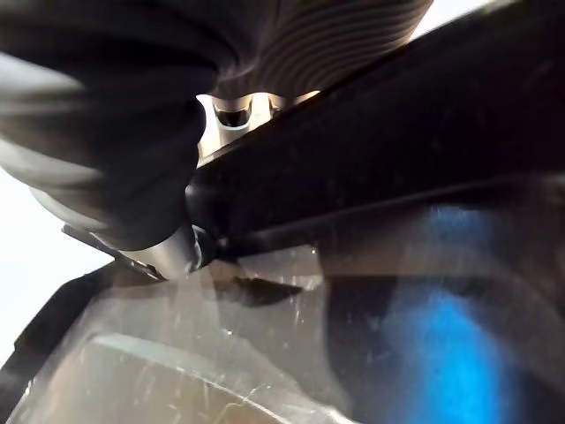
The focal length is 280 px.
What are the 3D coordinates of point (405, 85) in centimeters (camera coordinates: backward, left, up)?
(-9.4, -4.6, 4.7)

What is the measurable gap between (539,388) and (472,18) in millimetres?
106

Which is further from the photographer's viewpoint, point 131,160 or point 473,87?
point 473,87

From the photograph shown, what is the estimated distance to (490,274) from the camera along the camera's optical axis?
0.302 ft

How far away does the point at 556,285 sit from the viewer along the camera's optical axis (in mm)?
81

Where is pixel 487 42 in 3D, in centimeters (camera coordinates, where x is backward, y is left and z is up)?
(-8.1, -6.4, 5.4)

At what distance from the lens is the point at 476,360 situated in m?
0.087

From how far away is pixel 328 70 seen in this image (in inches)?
3.95

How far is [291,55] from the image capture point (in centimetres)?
9.0

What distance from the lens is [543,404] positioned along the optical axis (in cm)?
7.5

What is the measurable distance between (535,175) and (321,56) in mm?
82

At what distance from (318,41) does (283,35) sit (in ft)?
0.050

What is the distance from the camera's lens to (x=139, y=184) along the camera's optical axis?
0.065 metres

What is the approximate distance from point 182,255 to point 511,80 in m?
0.118

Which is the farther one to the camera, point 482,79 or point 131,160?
point 482,79

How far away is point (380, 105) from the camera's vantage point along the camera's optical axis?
0.323 feet

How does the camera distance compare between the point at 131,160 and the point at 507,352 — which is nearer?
the point at 131,160

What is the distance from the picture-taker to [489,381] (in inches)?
3.27

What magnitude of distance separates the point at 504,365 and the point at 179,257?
10.6 centimetres

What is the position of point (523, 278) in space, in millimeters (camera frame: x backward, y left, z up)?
(-88, -80, -16)

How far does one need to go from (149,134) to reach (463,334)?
4.24 inches
